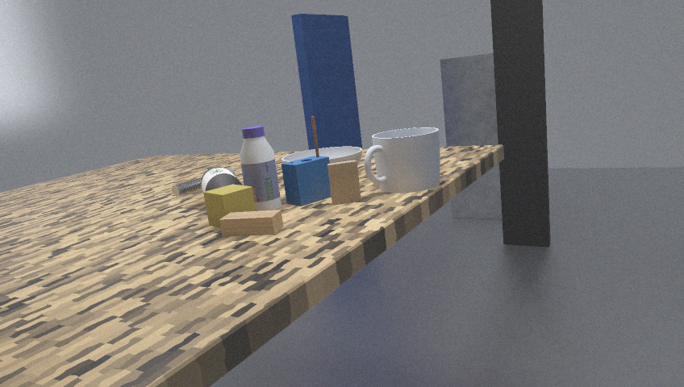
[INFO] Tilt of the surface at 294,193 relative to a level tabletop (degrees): 90
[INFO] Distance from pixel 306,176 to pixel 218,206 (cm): 13.8
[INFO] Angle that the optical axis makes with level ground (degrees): 13
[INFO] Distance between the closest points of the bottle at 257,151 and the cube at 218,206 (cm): 2.2
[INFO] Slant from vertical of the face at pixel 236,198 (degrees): 0
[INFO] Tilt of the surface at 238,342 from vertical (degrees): 0
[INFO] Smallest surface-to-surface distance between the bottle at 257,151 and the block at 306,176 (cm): 0.9
